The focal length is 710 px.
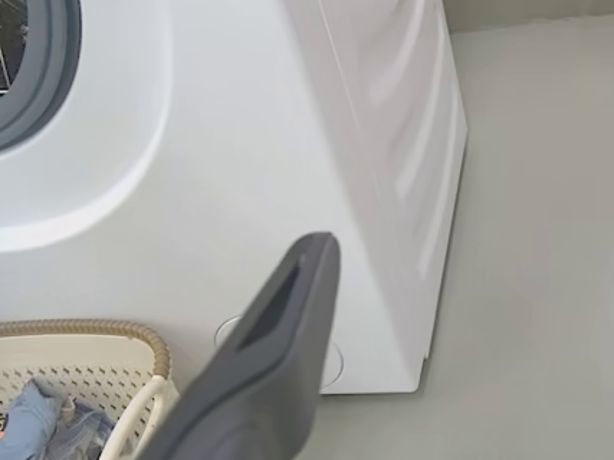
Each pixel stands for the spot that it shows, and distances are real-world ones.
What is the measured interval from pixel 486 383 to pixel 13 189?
0.40 metres

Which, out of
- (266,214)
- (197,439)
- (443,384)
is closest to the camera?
(197,439)

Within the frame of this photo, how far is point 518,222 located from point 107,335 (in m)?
0.41

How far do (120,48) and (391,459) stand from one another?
0.37 meters

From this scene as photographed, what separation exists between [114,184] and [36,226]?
0.297 feet

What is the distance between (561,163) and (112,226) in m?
0.50

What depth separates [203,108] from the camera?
458 millimetres

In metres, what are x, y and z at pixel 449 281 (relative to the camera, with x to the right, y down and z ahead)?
(0.143, 0.051, 0.726)

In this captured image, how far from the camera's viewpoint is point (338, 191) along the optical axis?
0.48 metres

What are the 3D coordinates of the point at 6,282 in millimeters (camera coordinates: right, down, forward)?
(-234, 38, 639)

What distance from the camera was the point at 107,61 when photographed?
477 millimetres

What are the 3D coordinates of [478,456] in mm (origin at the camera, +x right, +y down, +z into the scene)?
(134, 177, 574)

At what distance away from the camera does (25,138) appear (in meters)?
0.55

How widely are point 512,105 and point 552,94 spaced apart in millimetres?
58

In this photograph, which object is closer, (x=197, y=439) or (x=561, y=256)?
(x=197, y=439)

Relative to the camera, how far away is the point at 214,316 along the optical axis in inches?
23.64

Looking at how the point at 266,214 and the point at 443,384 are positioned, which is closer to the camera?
the point at 266,214

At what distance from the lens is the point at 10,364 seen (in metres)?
0.69

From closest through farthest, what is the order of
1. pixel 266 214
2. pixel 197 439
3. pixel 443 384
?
1. pixel 197 439
2. pixel 266 214
3. pixel 443 384

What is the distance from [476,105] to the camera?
0.95 m

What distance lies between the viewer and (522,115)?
90.4 cm

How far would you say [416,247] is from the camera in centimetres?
63.3
